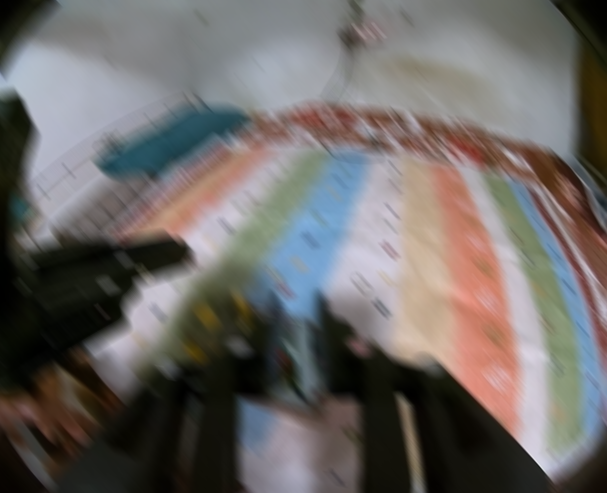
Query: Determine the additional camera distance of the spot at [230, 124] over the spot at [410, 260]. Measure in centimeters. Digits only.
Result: 56.8
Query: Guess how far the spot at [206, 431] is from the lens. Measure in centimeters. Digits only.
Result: 4.2
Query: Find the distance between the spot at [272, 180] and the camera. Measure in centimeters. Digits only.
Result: 60.3
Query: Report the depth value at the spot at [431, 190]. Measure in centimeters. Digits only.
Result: 51.4
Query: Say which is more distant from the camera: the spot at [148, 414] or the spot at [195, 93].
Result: spot at [195, 93]
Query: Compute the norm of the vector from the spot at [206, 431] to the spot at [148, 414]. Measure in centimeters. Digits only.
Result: 2.1
